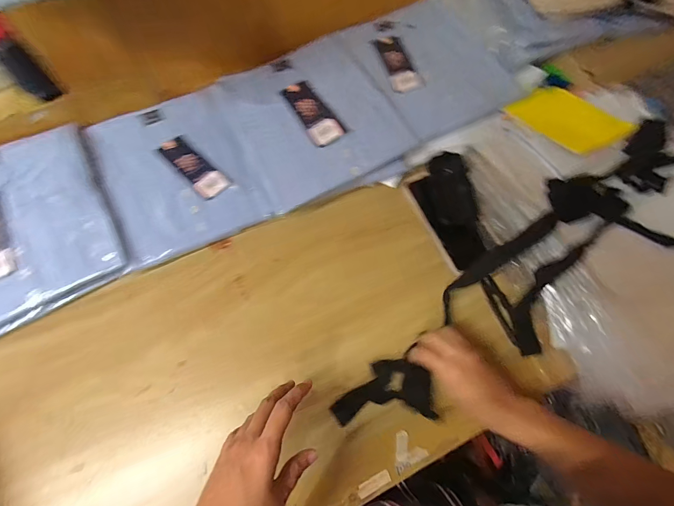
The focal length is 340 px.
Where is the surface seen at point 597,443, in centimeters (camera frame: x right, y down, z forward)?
(23.4, 17.1, 30.7)

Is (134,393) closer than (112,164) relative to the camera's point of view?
Yes

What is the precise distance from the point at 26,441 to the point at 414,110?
2.075 ft

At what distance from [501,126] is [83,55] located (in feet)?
1.892

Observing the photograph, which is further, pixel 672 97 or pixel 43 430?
pixel 672 97

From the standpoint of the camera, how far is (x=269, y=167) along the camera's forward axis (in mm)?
469

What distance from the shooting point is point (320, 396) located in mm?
389

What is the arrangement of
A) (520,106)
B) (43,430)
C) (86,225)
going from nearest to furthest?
(43,430), (86,225), (520,106)

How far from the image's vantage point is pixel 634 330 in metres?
0.375

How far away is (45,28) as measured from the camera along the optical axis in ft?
1.352

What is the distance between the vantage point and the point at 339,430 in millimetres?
376

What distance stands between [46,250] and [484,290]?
0.550m

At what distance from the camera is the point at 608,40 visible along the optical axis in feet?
1.738

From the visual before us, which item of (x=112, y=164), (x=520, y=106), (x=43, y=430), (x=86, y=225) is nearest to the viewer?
(x=43, y=430)

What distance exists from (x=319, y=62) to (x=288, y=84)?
0.067 meters

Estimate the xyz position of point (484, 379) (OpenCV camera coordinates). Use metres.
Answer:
(0.149, 0.128, 0.345)

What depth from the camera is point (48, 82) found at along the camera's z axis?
0.452 m

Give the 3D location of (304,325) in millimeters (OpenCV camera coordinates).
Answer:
(-40, 90, 421)

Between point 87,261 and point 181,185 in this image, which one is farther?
point 181,185

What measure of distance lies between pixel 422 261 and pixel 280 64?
373 millimetres

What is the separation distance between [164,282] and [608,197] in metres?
0.579

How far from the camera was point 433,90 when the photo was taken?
20.08 inches

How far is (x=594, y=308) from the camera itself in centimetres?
37.7
